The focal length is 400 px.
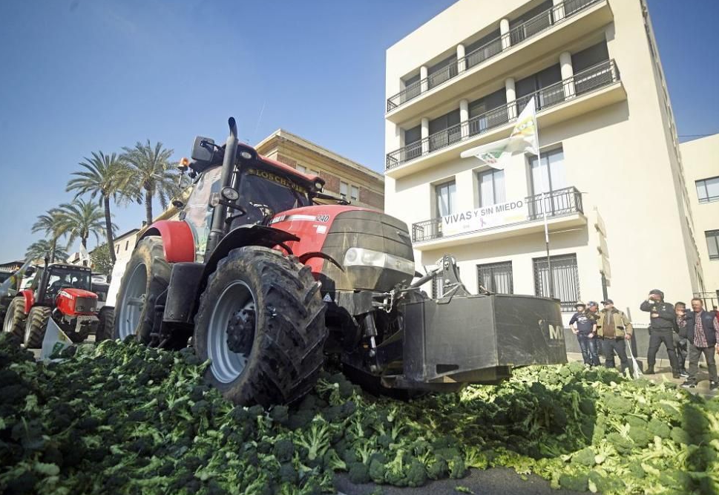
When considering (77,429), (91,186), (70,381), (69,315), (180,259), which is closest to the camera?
(77,429)

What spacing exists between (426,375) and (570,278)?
1261cm

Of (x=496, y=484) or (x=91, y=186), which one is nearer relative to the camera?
(x=496, y=484)

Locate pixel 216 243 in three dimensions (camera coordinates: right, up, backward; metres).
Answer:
(-1.62, 0.04, -4.51)

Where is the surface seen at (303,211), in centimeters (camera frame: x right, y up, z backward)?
(-62, 40, -437)

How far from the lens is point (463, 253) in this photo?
648 inches

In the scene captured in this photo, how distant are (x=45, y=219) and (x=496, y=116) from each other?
36.8 meters

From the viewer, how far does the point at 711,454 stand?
107 inches

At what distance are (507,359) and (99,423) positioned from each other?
9.17 ft

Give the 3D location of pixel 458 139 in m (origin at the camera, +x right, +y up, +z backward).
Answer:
(4.37, 4.74, -17.67)

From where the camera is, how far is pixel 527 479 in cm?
271

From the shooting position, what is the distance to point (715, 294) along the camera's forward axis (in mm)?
18759

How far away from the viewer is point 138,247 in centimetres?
558

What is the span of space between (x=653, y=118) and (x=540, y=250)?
5260 millimetres

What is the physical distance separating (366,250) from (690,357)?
8043mm

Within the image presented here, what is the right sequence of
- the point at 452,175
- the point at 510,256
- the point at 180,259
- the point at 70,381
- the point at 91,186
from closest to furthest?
the point at 70,381
the point at 180,259
the point at 510,256
the point at 452,175
the point at 91,186

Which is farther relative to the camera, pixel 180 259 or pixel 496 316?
pixel 180 259

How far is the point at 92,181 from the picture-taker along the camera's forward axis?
29483mm

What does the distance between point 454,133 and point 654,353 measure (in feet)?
40.1

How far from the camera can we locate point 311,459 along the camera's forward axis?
2.62 m

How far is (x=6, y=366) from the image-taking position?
10.5 feet

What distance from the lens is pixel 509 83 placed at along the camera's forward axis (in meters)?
16.4
